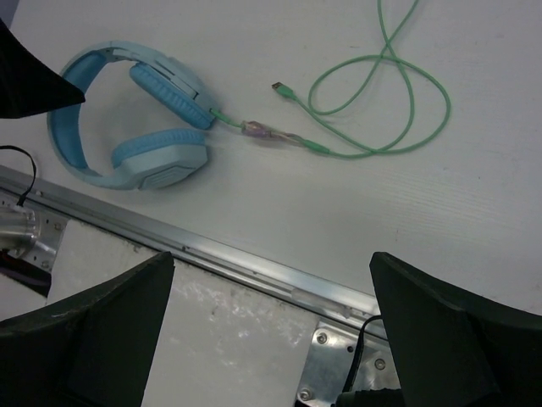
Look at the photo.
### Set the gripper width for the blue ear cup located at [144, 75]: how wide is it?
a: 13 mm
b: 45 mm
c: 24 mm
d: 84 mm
c

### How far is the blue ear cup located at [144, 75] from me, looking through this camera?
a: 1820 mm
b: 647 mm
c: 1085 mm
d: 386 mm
d

